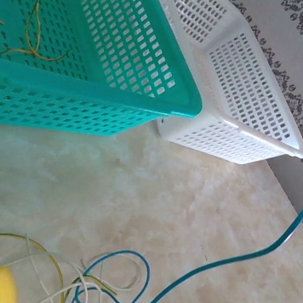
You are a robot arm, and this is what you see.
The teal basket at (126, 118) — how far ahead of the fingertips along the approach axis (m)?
about 0.239 meters

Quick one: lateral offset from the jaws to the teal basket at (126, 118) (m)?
0.054 meters left

